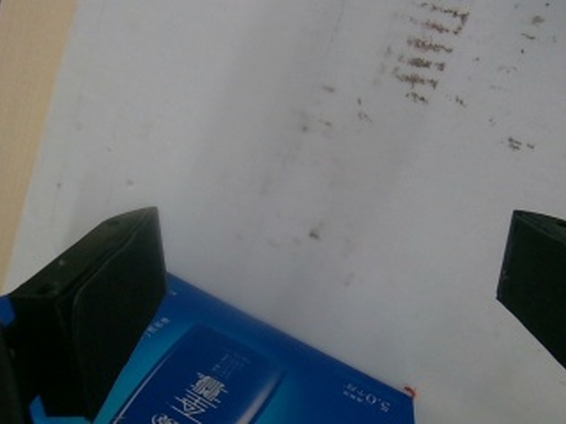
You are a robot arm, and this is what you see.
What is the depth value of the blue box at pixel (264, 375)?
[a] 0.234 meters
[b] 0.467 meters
[a] 0.234 meters
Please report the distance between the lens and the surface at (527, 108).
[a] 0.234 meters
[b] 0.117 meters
[a] 0.234 meters
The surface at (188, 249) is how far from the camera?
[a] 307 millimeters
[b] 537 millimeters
[a] 307 millimeters
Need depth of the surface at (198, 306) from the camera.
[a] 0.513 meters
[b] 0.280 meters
[b] 0.280 meters
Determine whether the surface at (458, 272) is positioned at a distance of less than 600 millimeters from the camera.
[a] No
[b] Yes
[b] Yes
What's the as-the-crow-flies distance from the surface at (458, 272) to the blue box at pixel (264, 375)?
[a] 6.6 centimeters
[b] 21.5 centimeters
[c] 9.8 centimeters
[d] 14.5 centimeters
[d] 14.5 centimeters
